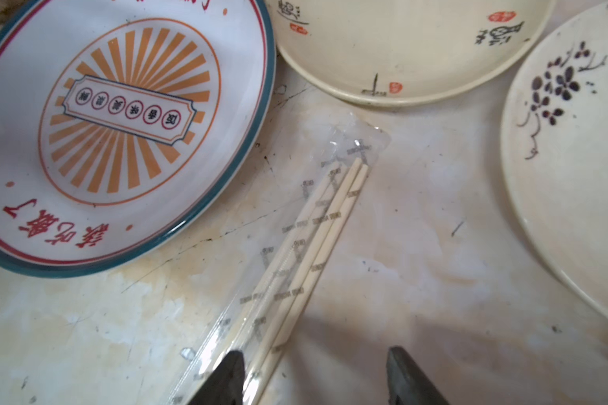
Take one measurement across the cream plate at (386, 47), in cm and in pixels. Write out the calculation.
Actual size ≈ 12.6 cm
Edges: (279, 48), (529, 48)
Size in pixels = 529 - 279 = 250 px
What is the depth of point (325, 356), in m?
0.12
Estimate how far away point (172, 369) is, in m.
0.13
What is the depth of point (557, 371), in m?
0.11
